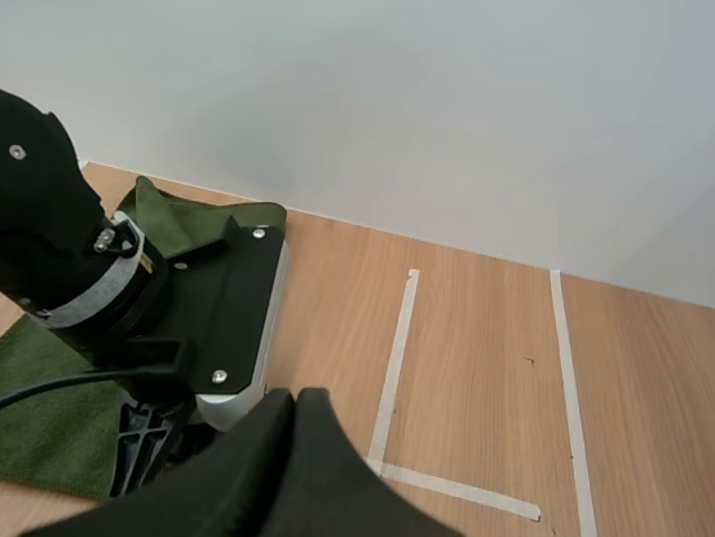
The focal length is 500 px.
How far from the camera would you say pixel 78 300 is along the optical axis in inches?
8.82

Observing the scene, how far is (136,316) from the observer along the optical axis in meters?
0.24

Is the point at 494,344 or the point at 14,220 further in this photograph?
the point at 494,344

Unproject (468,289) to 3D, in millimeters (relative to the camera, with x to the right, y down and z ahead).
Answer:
(123, 23, 553)

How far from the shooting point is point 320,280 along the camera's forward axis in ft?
1.75

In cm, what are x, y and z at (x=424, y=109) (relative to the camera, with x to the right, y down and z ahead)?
(6.8, -16.1, 50.8)

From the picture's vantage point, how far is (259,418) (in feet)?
0.31

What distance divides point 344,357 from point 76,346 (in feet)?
0.84

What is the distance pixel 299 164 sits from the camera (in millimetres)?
583

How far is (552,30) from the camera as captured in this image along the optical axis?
1.438 feet

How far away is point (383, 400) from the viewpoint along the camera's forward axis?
42.8cm

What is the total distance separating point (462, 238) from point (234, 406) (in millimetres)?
435

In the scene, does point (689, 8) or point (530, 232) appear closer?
point (689, 8)

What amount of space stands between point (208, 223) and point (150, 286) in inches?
12.92

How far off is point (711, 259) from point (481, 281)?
0.824 ft

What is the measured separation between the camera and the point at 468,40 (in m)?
0.46

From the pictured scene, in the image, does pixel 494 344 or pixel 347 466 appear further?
pixel 494 344
